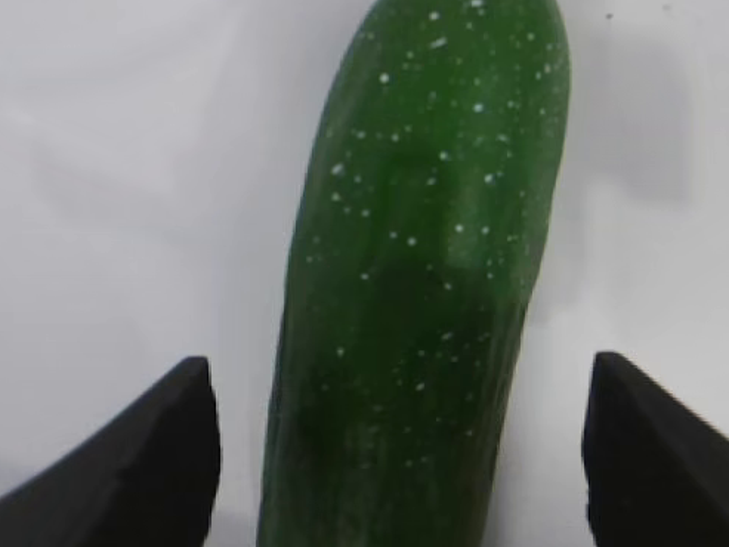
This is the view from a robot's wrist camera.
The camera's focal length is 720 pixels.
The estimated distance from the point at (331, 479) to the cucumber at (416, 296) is 4 centimeters.
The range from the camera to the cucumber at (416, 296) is 12 centimeters.
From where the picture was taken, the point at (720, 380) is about 15 centimeters away.
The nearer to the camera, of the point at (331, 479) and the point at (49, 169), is the point at (331, 479).
